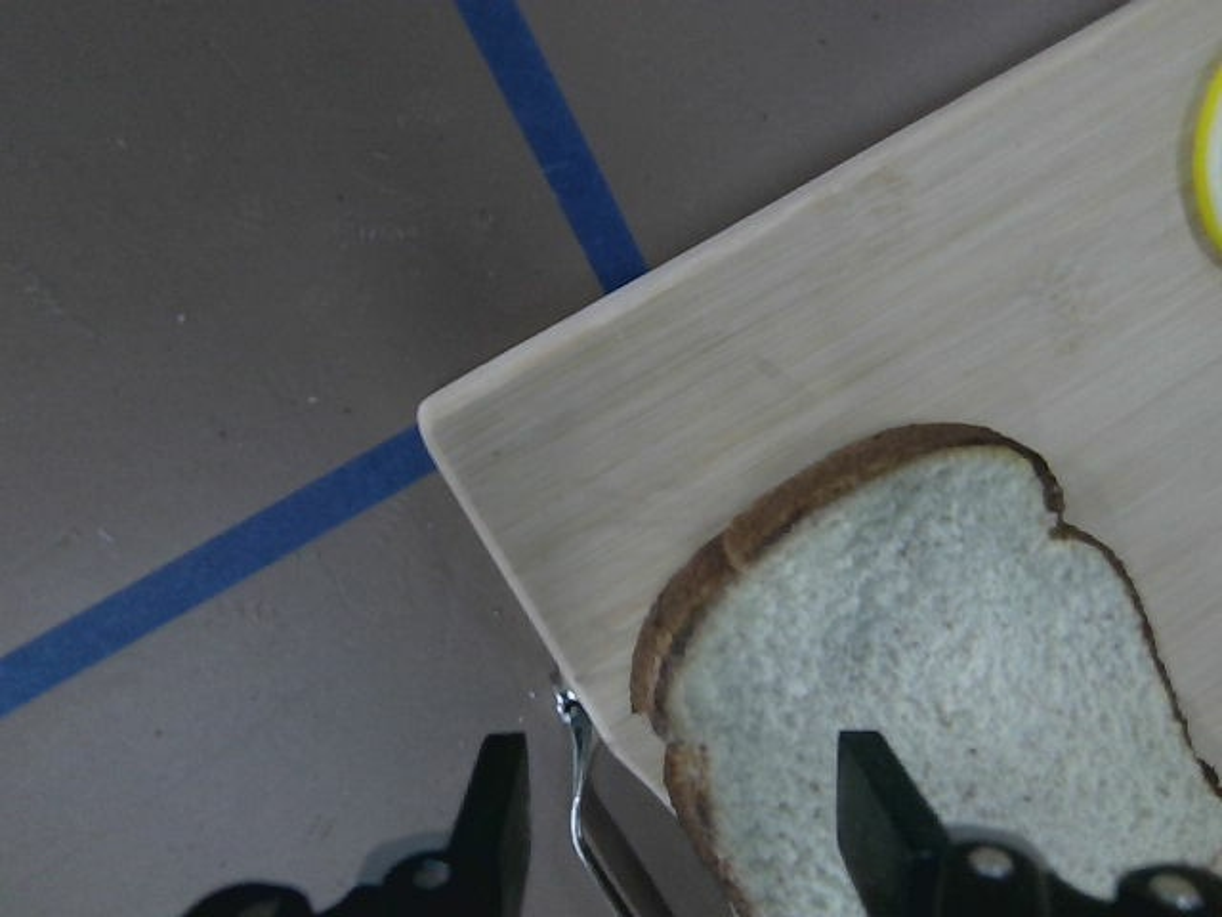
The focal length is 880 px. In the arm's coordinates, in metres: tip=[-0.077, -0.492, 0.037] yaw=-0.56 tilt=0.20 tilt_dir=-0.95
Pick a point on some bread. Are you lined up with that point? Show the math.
Bread: at (909, 593)
Spot straight below the gripper: (669, 759)
Offset right in the picture ≈ 0.047 m
Offset up in the picture ≈ 0.031 m
Picture right, in the arm's axes = (cos(yaw), sin(yaw)) = (cos(-0.56), sin(-0.56)) = (0.847, -0.531)
Picture up, in the arm's axes = (-sin(yaw), cos(yaw)) = (0.531, 0.847)
Move = offset right × picture right + offset up × picture up = 0.047 × (0.847, -0.531) + 0.031 × (0.531, 0.847) = (0.056, 0.001) m
Goal = tip + move = (-0.077, -0.492) + (0.056, 0.001) = (-0.021, -0.491) m
Length of the move = √(0.056² + 0.001²) = 0.056 m
Lined up (within 0.02 m)? 0.056 ≥ 0.02, so no
